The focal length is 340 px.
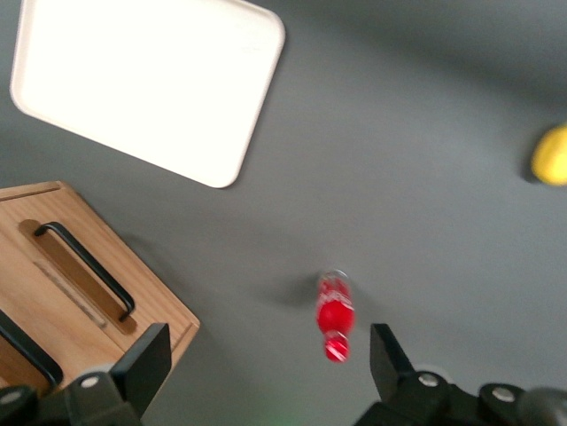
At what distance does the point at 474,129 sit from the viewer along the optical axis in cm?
50.2

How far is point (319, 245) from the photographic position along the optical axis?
564 millimetres

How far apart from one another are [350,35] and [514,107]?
26.0cm

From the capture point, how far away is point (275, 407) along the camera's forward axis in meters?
0.65

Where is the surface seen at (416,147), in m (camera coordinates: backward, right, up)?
(-0.515, 0.195, 0.099)

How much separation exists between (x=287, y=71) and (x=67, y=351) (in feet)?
1.51

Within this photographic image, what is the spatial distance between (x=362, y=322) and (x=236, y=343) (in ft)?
0.76

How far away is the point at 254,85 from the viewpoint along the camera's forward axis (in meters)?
0.51

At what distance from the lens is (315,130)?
520 mm

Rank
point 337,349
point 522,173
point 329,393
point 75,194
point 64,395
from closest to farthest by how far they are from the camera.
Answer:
point 64,395 < point 337,349 < point 522,173 < point 75,194 < point 329,393

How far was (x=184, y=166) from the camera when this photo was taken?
1.793 ft

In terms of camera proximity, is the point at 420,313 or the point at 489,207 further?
the point at 420,313

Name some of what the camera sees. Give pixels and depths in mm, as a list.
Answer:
- red bottle (334, 315): 450 mm

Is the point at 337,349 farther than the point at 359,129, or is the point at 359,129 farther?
the point at 359,129

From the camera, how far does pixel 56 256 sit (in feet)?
1.52

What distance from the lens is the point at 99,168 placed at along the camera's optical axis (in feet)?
1.84

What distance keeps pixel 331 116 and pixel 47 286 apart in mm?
446

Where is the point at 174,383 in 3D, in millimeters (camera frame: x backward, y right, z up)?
(-658, -220, -330)
